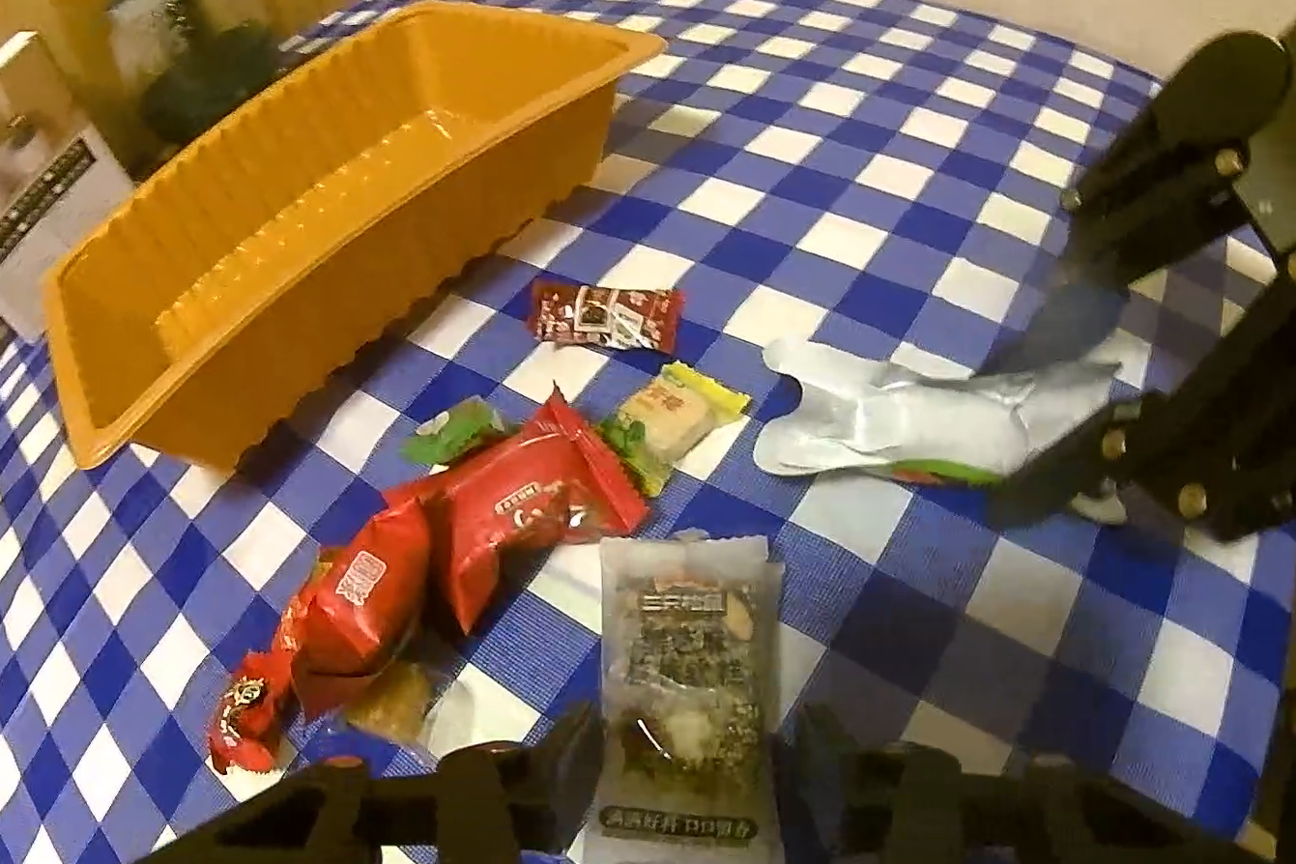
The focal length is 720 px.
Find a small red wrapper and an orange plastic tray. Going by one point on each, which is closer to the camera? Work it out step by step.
Small red wrapper: at (617, 318), depth ≈ 23.2 cm
Orange plastic tray: at (429, 135), depth ≈ 33.7 cm
Depths: 23.2 < 33.7
Closer to the camera: small red wrapper
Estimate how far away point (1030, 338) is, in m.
0.178
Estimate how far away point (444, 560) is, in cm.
18.6
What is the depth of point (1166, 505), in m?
0.134
